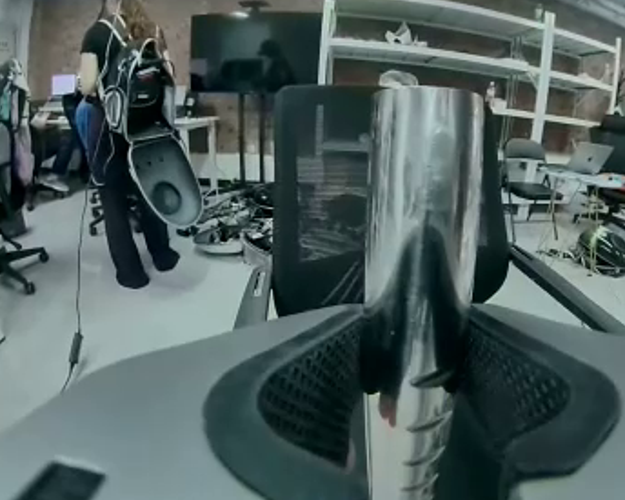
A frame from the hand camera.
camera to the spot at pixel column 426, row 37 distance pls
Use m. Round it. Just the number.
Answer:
2.12
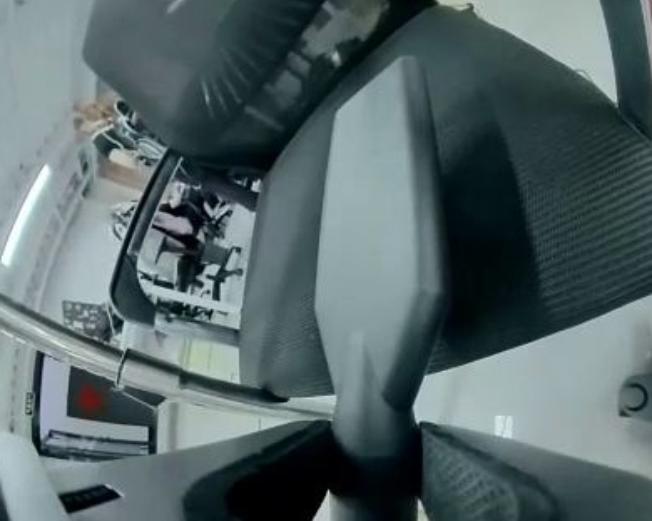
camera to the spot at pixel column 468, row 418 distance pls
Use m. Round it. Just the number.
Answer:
0.45
